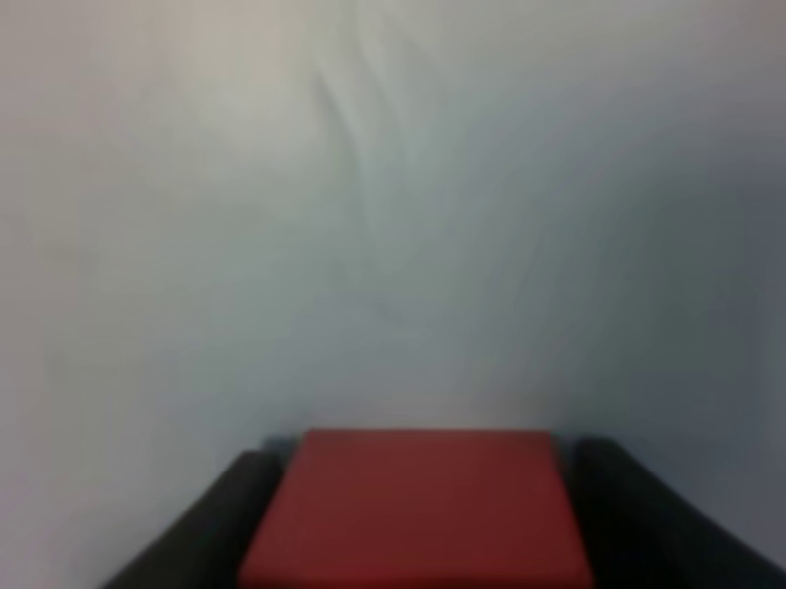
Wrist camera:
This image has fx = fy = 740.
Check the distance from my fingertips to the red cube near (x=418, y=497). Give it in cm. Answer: ~1.5 centimetres
